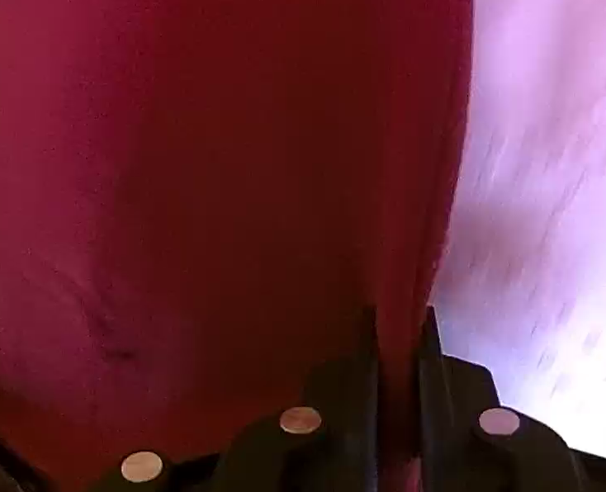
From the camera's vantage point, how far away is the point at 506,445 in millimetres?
69

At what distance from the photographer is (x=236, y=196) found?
0.162m

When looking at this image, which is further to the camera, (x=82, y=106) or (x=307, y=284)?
(x=82, y=106)

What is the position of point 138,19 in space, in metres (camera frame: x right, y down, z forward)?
(-0.070, -0.089, 0.187)

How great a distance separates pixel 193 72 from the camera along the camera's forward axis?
0.174 metres

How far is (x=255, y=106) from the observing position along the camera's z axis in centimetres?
16.3

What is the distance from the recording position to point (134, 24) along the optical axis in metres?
0.188

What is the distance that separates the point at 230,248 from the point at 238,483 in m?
0.101

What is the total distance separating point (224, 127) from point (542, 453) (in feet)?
0.449

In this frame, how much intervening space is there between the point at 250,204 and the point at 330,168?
2.8 centimetres

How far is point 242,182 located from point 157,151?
3.9cm

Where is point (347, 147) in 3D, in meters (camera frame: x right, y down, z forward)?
(0.013, -0.029, 0.147)

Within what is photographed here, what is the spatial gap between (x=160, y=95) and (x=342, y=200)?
0.273ft

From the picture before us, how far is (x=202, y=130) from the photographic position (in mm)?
170

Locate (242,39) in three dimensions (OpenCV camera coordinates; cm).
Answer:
(-2.3, -7.0, 16.7)

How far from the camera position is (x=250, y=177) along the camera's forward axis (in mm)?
161

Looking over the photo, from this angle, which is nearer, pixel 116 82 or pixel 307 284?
pixel 307 284

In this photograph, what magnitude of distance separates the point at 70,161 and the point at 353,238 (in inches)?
4.94

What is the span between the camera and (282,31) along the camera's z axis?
16.1 centimetres

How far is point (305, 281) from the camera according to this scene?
150 mm
